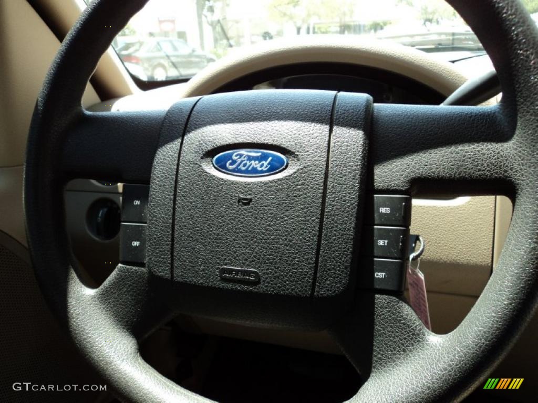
The camera is separated from the key tag by 664 mm.
In this photo, of point (268, 69) and point (294, 136), the more distant one is point (268, 69).
Between the steering wheel spoke at (440, 150) and the key tag at (418, 283), the distance is 118 mm.
